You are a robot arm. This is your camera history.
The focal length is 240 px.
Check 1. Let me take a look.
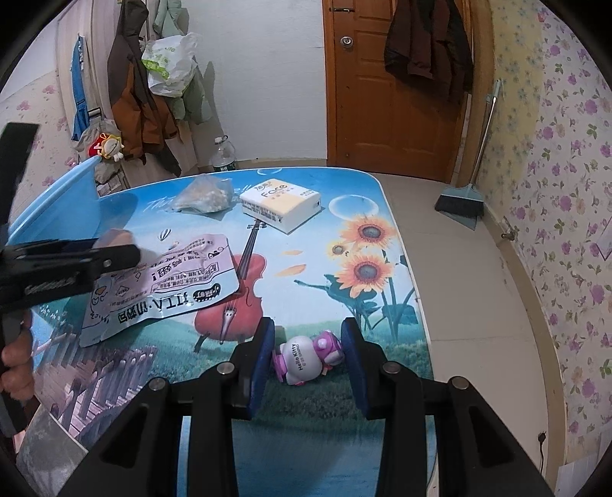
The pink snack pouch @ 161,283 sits 14.8 cm from the camera.
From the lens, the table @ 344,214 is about 21.5 cm away.
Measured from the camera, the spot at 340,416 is 9.5 cm away.
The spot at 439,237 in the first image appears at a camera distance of 101.2 cm.
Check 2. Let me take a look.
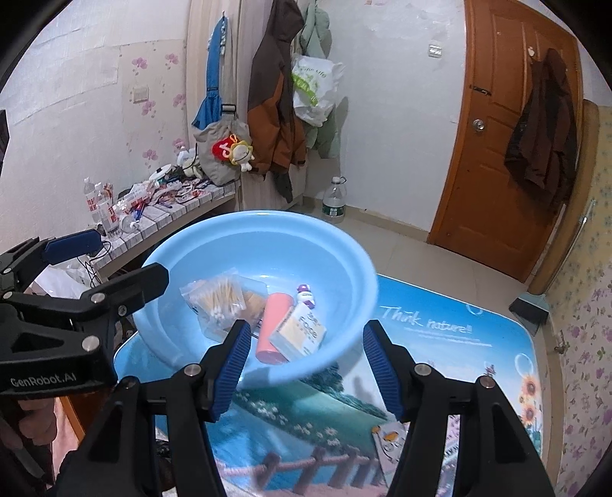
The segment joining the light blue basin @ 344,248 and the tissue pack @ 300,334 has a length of 11.5 cm.
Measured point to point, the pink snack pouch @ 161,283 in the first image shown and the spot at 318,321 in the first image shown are 11.6 cm apart.
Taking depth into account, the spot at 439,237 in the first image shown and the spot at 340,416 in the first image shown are 113.2 cm apart.
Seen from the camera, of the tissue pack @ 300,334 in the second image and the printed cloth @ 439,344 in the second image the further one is the printed cloth.
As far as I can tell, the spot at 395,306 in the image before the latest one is 14.0 cm from the camera.
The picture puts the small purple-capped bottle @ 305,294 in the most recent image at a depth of 31.0 cm.
